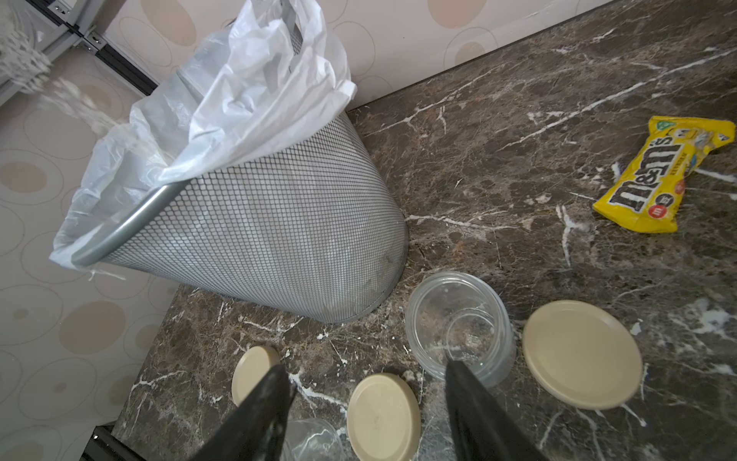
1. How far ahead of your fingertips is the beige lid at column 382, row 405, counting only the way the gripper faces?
approximately 10.9cm
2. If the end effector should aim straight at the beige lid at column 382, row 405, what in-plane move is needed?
right by 1.5cm; down by 19.9cm
